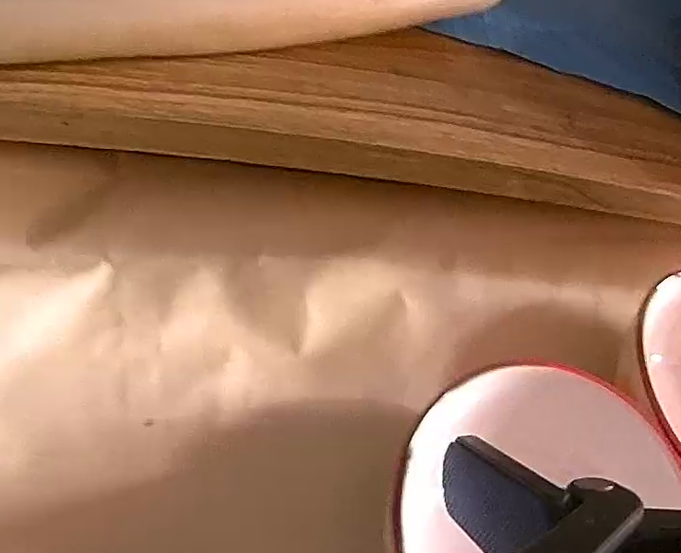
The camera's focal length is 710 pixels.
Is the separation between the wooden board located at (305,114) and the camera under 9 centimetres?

No

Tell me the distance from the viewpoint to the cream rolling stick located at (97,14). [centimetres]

15.5

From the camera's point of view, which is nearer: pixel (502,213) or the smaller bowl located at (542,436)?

smaller bowl located at (542,436)

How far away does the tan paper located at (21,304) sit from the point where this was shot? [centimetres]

18.9

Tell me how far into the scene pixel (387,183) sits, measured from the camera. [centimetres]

23.6

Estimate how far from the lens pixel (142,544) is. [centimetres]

15.8

